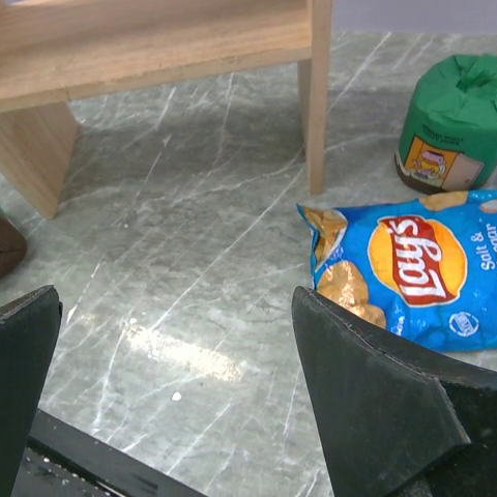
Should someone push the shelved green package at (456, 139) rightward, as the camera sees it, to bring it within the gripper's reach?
No
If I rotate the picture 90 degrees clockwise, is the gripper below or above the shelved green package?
Above
